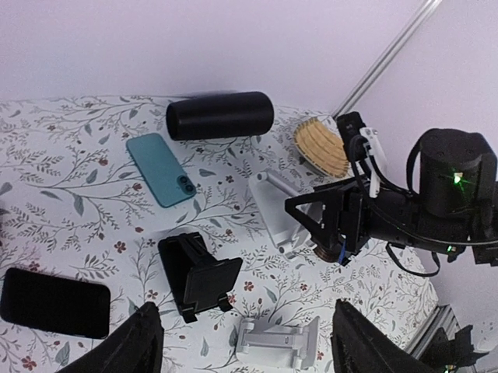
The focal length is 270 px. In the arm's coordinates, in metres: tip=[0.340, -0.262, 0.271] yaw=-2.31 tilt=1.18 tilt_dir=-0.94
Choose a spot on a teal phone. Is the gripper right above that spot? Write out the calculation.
Teal phone: pixel (166, 179)
Where the gripper would land: (154, 344)
Error right in the image ≈ -0.022 m (as if seen from straight overhead; perspective puts the point's pixel right of the landing spot)
Error up in the image ≈ 0.256 m
Image right, in the arm's axes = (cos(yaw), sin(yaw)) = (cos(-2.31), sin(-2.31)) = (-0.674, -0.739)
Image up, in the arm's axes = (-sin(yaw), cos(yaw)) = (0.739, -0.674)
Move = error right × image right + error up × image up = -0.022 × (-0.674, -0.739) + 0.256 × (0.739, -0.674) = (0.204, -0.156) m
New position = tip + move = (0.340, -0.262) + (0.204, -0.156) = (0.544, -0.418) m
Length of the move = √(0.204² + (-0.156)²) = 0.257 m
Lined up (within 0.02 m)? 0.257 ≥ 0.02, so no
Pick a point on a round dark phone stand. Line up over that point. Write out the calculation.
Round dark phone stand: pixel (199, 279)
Where the gripper would land: (154, 344)
Error right in the image ≈ 0.030 m
Error up in the image ≈ 0.074 m
Image right, in the arm's axes = (cos(yaw), sin(yaw)) = (cos(-2.31), sin(-2.31)) = (-0.674, -0.739)
Image up, in the arm's axes = (-sin(yaw), cos(yaw)) = (0.739, -0.674)
Move = error right × image right + error up × image up = 0.030 × (-0.674, -0.739) + 0.074 × (0.739, -0.674) = (0.034, -0.072) m
New position = tip + move = (0.340, -0.262) + (0.034, -0.072) = (0.374, -0.334) m
Length of the move = √(0.034² + (-0.072)²) = 0.080 m
Lined up already (within 0.02 m)? 0.080 ≥ 0.02, so no
